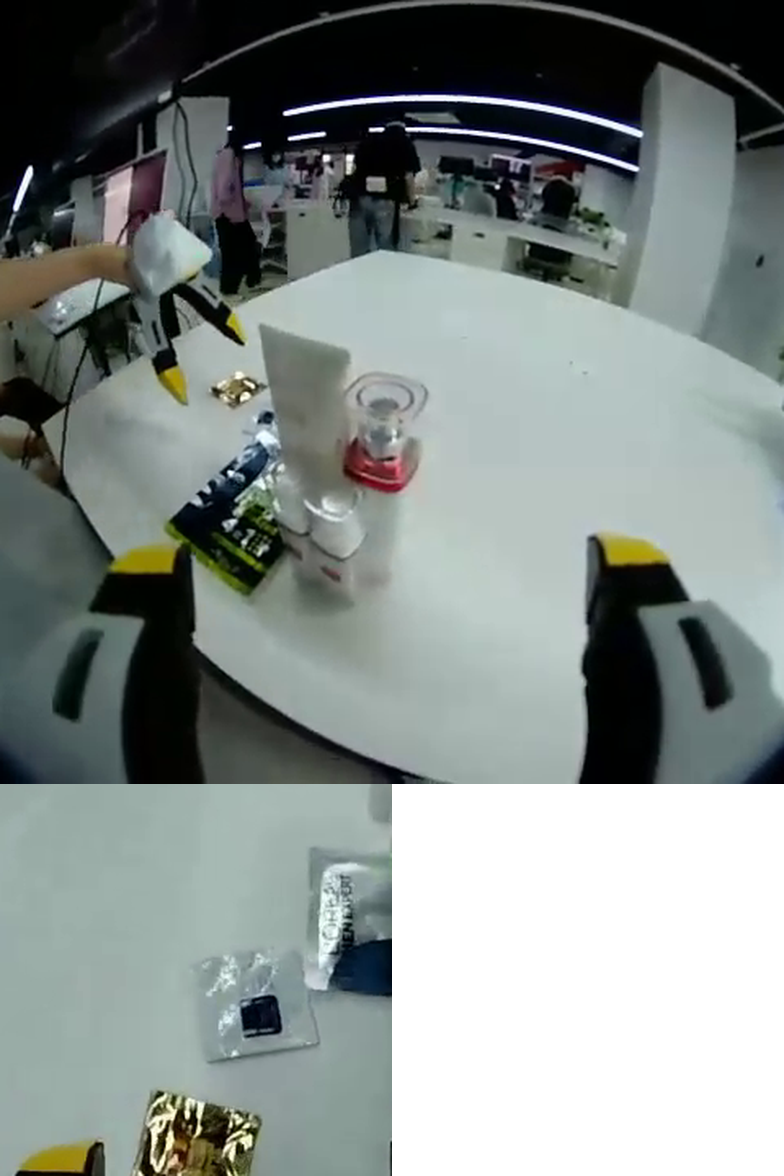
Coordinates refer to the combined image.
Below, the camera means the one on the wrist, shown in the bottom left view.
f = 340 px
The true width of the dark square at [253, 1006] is 2cm.
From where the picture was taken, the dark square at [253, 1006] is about 19cm away.
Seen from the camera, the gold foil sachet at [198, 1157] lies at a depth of 17cm.
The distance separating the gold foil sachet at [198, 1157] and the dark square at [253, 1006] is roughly 9cm.
